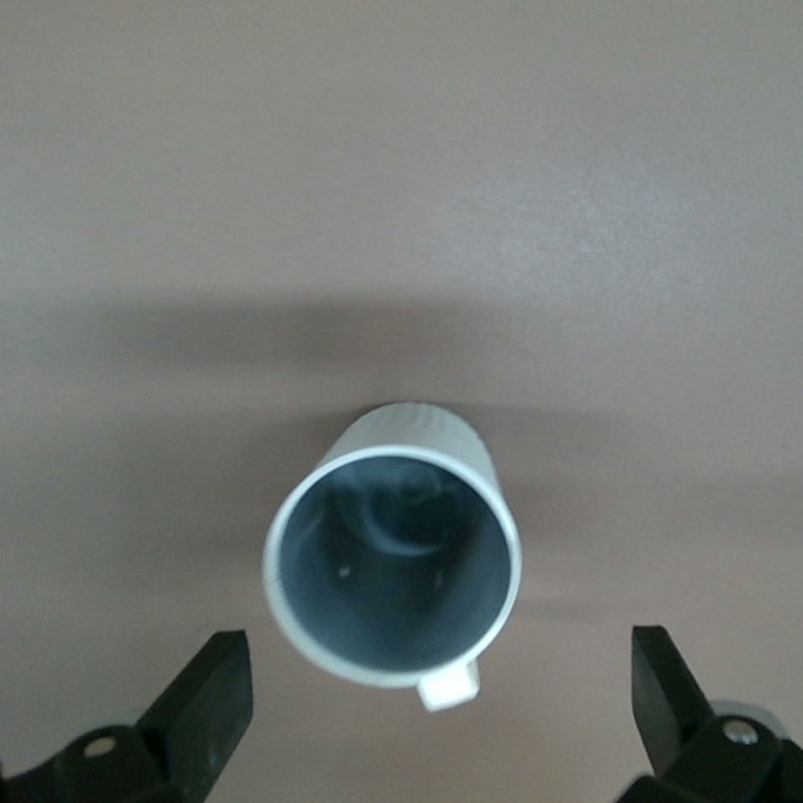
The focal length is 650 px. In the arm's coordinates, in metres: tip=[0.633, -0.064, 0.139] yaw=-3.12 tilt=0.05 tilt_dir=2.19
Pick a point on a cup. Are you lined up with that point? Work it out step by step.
Cup: at (392, 551)
Spot straight below the gripper: (449, 490)
Error right in the picture ≈ -0.027 m
Error up in the picture ≈ -0.027 m
Picture right, in the arm's axes = (cos(yaw), sin(yaw)) = (cos(-3.12), sin(-3.12)) = (-1.000, -0.022)
Picture up, in the arm's axes = (-sin(yaw), cos(yaw)) = (0.022, -1.000)
Move = error right × picture right + error up × picture up = -0.027 × (-1.000, -0.022) + (-0.027) × (0.022, -1.000) = (0.026, 0.028) m
Goal = tip + move = (0.633, -0.064) + (0.026, 0.028) = (0.659, -0.036) m
Length of the move = √(0.026² + 0.028²) = 0.038 m
Lined up (within 0.02 m)? 0.038 ≥ 0.02, so no
